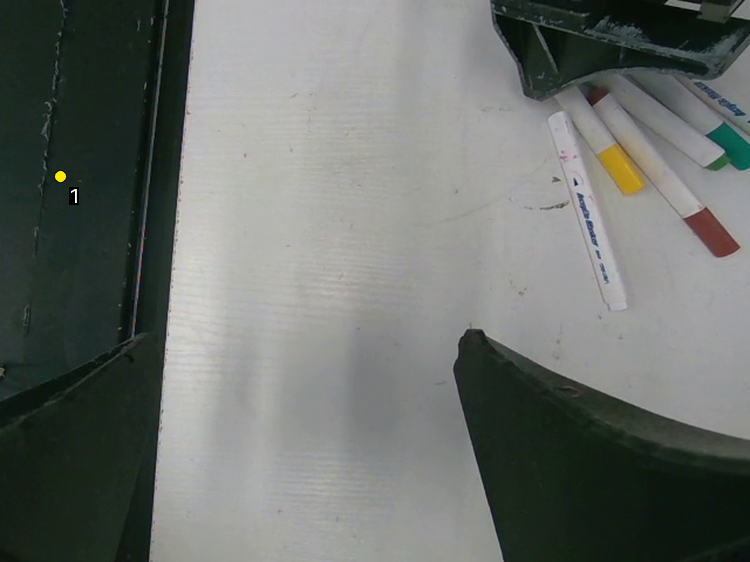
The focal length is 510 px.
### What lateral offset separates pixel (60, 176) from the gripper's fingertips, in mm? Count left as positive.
163

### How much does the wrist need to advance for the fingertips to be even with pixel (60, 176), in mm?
183

